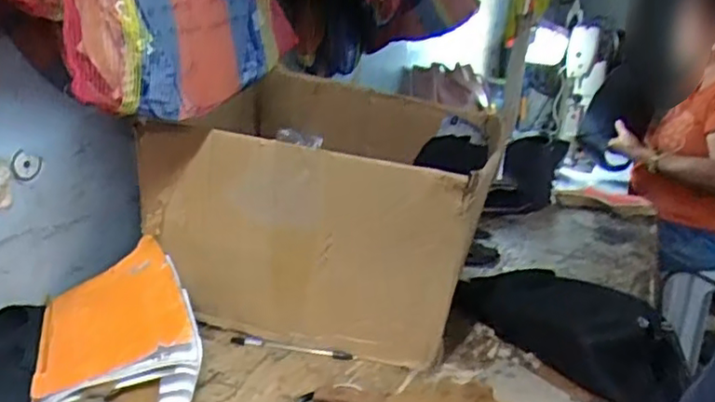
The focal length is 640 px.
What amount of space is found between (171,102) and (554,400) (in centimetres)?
48.0

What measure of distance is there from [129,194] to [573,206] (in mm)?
942

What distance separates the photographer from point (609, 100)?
1692 millimetres

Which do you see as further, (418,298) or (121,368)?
(418,298)

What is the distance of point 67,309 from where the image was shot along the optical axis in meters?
0.66

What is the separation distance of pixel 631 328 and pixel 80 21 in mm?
612

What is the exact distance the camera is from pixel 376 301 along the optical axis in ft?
2.20

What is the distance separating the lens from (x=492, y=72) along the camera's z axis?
84.32 inches

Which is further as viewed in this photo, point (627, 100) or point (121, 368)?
point (627, 100)

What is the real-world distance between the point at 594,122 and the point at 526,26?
0.36 m

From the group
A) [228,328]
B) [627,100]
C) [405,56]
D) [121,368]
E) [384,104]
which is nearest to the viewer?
[121,368]

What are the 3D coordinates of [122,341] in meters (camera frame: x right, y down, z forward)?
(-0.213, 0.127, 0.579)

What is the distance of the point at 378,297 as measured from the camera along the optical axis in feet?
2.19

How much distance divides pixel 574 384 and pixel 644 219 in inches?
27.83

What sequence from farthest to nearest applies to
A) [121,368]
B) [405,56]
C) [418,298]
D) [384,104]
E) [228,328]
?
[405,56]
[384,104]
[228,328]
[418,298]
[121,368]

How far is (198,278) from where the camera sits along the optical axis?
712 millimetres

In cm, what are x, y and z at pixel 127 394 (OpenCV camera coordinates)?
(-20.1, 16.8, 55.7)

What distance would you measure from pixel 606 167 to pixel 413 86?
1.917 ft

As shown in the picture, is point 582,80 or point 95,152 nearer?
point 95,152

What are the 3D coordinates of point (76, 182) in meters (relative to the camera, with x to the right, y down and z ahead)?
(-0.317, -0.021, 0.723)

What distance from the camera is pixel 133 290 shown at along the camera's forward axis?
65.3cm

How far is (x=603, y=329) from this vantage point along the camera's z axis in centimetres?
70.7

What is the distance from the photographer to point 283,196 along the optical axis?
643mm
